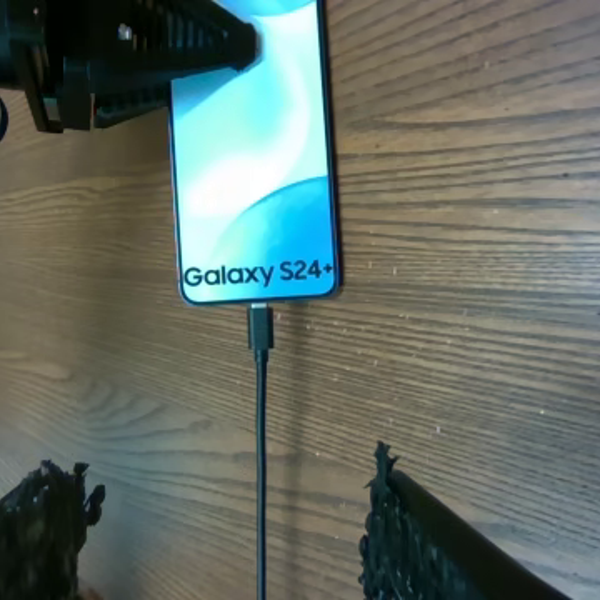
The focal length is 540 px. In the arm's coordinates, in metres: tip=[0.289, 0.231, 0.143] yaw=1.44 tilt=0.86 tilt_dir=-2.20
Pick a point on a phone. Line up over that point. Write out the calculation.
Phone: pixel (249, 115)
Where the gripper would land: (523, 376)
Error right in the picture ≈ -0.124 m
Error up in the picture ≈ 0.116 m
Picture right, in the arm's axes = (cos(yaw), sin(yaw)) = (cos(1.44), sin(1.44)) = (0.130, 0.991)
Picture up, in the arm's axes = (-sin(yaw), cos(yaw)) = (-0.991, 0.130)
Move = error right * picture right + error up * picture up = -0.124 * (0.130, 0.991) + 0.116 * (-0.991, 0.130) = (-0.131, -0.108) m
Goal = tip + move = (0.289, 0.231) + (-0.131, -0.108) = (0.158, 0.123) m
Length of the move = sqrt((-0.131)^2 + (-0.108)^2) = 0.170 m
Lined up before the move (within 0.02 m)? 0.170 >= 0.02, so no
